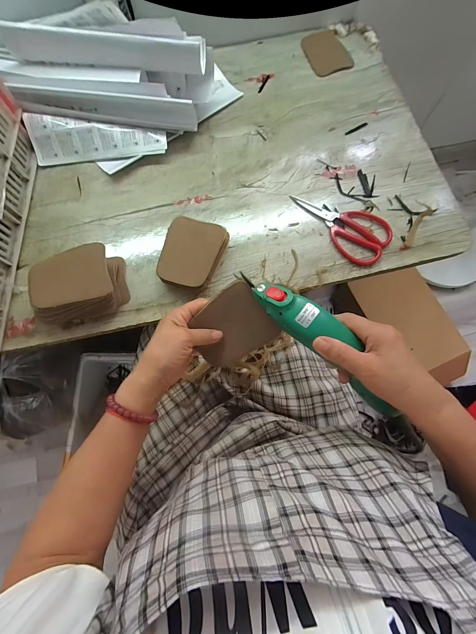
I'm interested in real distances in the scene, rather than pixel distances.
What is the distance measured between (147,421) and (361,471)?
0.740ft

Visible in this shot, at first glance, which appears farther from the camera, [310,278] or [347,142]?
[347,142]

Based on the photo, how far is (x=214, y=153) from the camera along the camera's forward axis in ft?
1.814

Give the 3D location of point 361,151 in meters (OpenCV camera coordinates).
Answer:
(0.248, -0.332, 0.550)

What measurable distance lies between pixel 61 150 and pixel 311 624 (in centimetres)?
73.6

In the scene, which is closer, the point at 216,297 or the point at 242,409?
the point at 216,297

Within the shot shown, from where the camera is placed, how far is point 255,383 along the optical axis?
1.461 ft

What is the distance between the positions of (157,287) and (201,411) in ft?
0.735

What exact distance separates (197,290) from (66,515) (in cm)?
32.1

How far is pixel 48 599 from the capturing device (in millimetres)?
204

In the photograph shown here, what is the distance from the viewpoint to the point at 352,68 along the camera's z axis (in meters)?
0.616

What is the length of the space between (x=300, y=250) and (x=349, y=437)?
0.314m

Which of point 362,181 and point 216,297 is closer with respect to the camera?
point 216,297

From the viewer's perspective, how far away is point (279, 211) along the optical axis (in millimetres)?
511

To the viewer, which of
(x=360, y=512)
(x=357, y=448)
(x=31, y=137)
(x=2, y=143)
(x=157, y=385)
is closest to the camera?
(x=360, y=512)

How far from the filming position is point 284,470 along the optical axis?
0.238 meters

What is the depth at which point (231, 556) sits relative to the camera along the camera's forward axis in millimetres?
159

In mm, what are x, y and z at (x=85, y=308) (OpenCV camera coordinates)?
(-234, -13, 423)

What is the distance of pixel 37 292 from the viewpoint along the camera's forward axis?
41.2 centimetres

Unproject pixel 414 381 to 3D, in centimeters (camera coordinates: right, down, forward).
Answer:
(16.3, 6.0, 25.4)

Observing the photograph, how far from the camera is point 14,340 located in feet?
1.462

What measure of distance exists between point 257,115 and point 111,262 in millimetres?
435

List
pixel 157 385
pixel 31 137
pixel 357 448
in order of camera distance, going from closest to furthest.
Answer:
pixel 357 448 < pixel 157 385 < pixel 31 137
